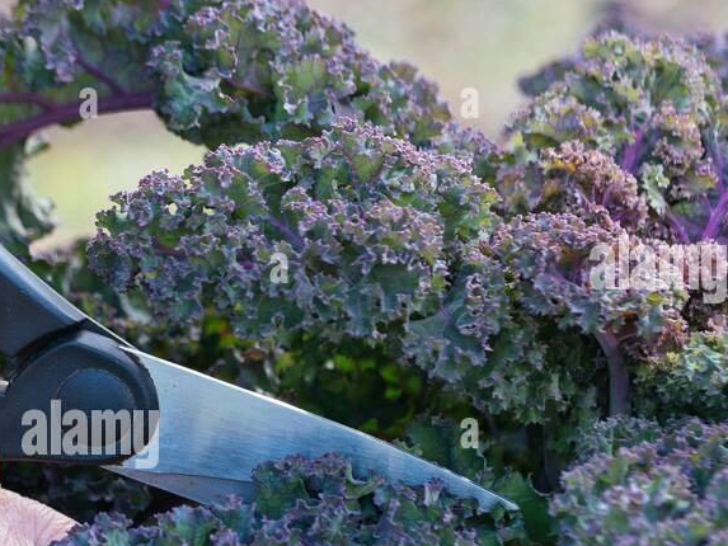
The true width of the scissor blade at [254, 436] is 2.2 centimetres.
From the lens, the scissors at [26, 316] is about 49.9 centimetres away.
